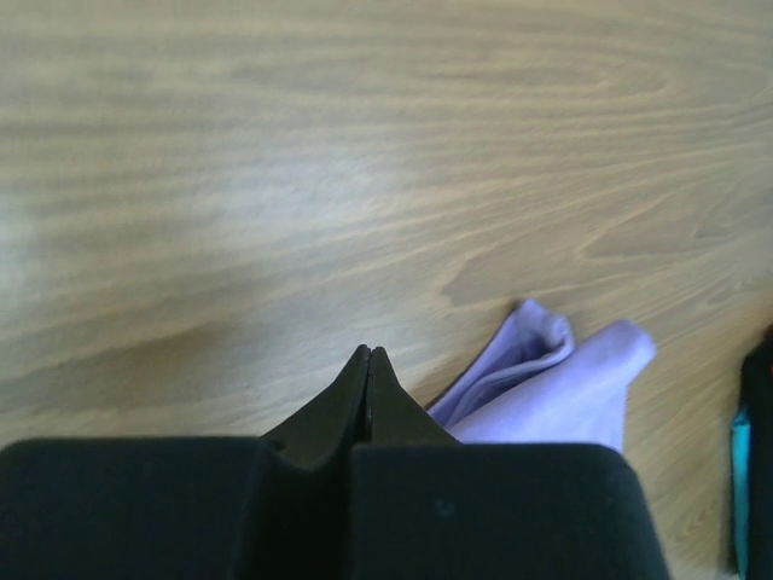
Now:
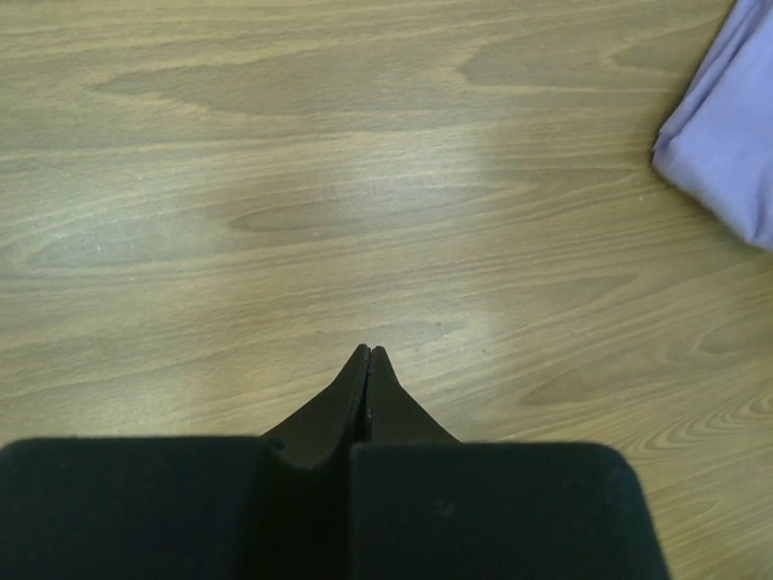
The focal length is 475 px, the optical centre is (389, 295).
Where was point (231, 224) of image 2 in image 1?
hidden
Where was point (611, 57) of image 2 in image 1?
[584, 251]
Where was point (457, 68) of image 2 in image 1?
[441, 291]
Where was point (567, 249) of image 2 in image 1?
hidden
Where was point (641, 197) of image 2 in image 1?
hidden
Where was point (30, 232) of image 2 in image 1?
out of view
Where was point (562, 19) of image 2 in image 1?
[543, 220]
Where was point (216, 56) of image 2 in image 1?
[128, 335]
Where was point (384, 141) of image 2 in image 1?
hidden
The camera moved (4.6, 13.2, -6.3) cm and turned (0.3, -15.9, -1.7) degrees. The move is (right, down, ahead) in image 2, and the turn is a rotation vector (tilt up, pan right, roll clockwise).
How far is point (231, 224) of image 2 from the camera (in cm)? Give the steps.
Same point in image 1: hidden, so can't triangulate
Estimated depth: about 25.1 cm
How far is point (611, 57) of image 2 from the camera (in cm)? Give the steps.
Same point in image 1: (584, 251)
Lens distortion: small
Without the rotation = (584, 251) rotated by (-0.3, 15.9, 1.7) degrees = (764, 255)
Shift in y = 255 - 57 = 198 px
Pixels from centre = 255 - 295 = -40 px
Depth = (focal length * move down - pixels from centre * move ahead) / shift = (475 * 13.2 - (-40) * (-6.3)) / 198 = (6270 - 252) / 198 = 6018 / 198 = 30.4 cm
